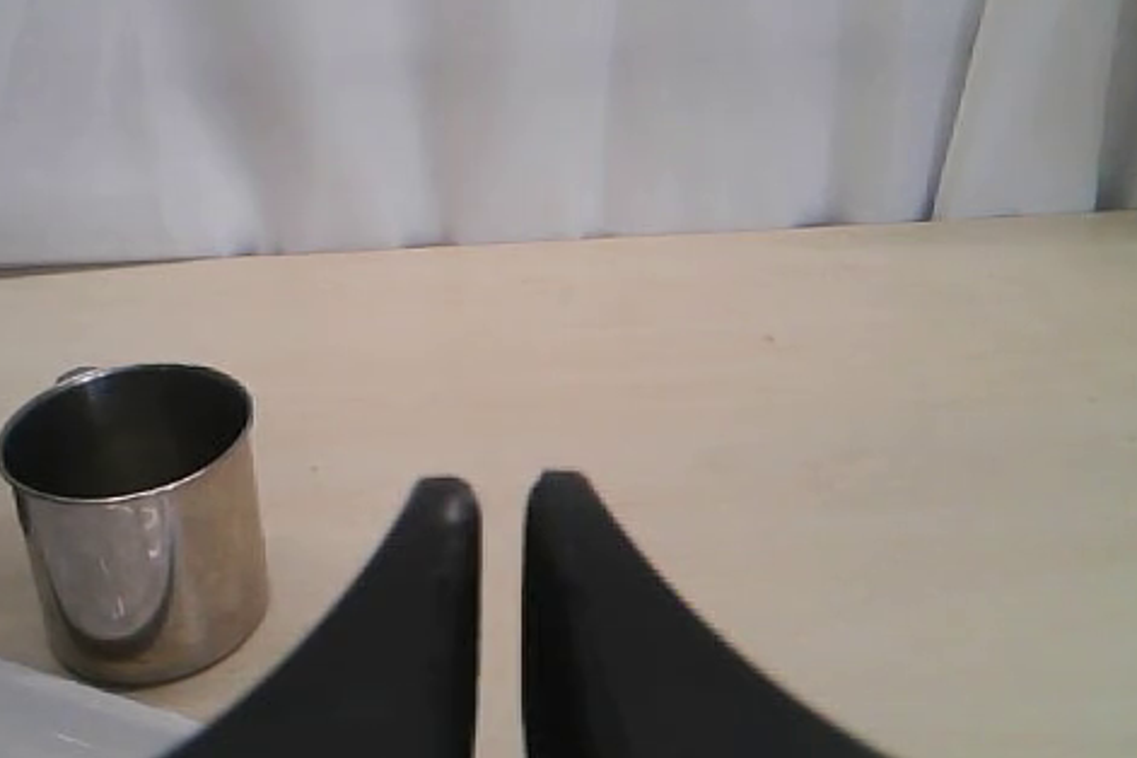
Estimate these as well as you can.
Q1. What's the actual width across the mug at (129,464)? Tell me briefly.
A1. About 8cm.

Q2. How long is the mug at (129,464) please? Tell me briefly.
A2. Approximately 11cm.

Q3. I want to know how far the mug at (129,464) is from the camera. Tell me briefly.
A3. It's 44cm away.

